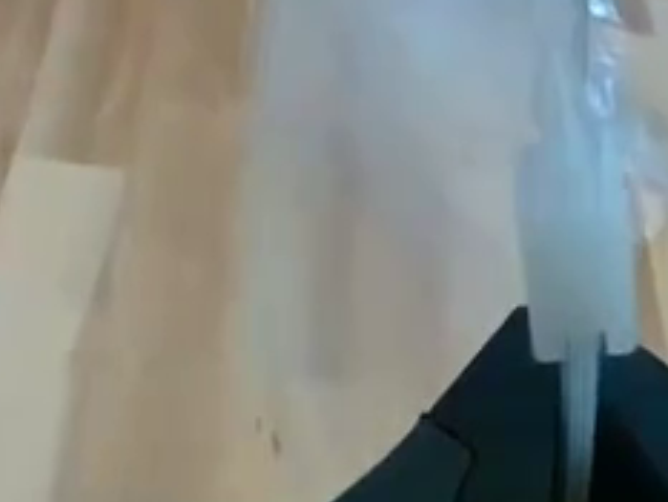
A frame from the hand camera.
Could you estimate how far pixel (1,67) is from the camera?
Depth: 38.0 centimeters.
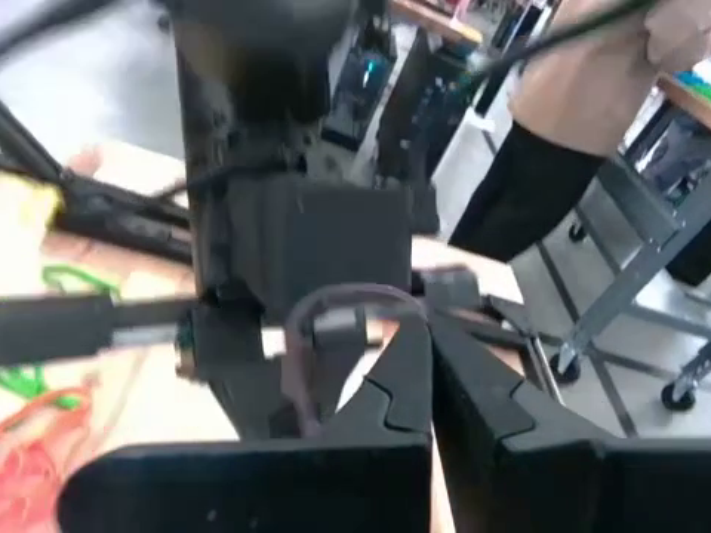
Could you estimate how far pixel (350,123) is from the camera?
Depth: 235.6 centimeters.
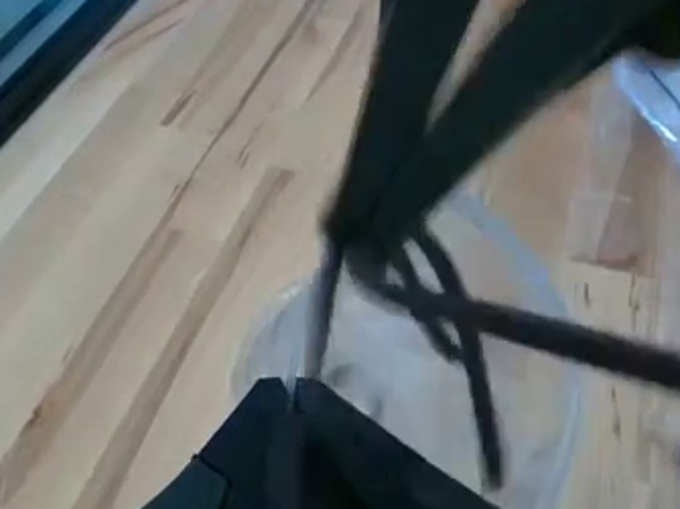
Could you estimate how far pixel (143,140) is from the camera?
Depth: 43.6 centimeters.
